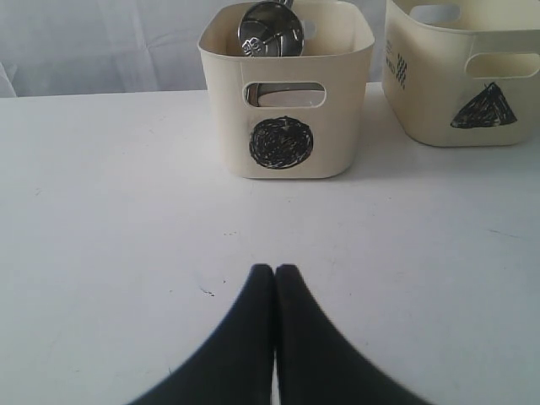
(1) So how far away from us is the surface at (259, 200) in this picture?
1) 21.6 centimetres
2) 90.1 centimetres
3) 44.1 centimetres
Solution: 3
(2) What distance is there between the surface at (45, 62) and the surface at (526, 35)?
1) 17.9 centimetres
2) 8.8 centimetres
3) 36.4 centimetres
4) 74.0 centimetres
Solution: 4
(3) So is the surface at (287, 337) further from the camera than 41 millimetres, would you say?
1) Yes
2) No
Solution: 1
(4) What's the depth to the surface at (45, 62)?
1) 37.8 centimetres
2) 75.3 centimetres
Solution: 2
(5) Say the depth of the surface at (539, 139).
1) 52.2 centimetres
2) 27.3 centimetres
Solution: 1
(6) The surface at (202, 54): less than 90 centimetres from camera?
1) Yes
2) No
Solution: 1
